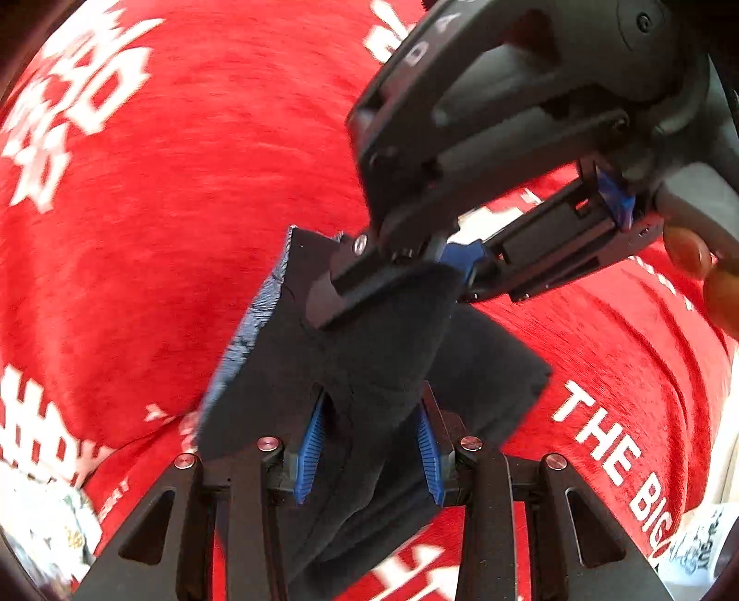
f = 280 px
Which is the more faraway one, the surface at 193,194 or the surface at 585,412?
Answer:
The surface at 193,194
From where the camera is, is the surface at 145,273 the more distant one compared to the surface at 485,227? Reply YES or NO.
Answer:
NO
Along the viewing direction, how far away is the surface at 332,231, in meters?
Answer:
0.339 m
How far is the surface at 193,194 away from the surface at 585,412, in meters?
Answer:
0.468 m
